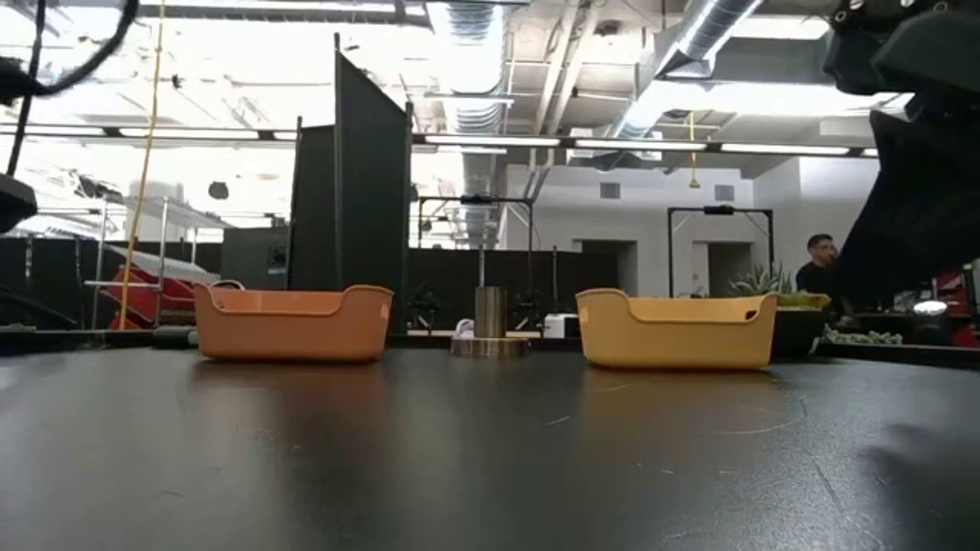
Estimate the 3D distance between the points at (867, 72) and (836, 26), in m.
0.08
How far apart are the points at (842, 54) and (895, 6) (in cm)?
3.0
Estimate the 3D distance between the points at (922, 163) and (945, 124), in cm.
2.4
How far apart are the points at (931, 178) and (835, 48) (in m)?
0.08
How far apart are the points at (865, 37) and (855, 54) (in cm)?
0.9
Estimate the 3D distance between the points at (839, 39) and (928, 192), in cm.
8.9
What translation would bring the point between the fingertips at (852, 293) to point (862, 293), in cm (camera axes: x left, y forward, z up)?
-1.8, 1.7, -0.1
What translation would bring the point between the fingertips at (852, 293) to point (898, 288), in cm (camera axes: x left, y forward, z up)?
-2.8, 0.7, 0.2
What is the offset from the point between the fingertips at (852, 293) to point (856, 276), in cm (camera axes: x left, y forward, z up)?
1.8, -2.8, 0.8
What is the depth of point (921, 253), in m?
0.20
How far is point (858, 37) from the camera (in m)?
0.23
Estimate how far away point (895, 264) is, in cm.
20.5
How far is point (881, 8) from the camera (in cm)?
20.9
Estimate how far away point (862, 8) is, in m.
0.21
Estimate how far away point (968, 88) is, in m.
0.15
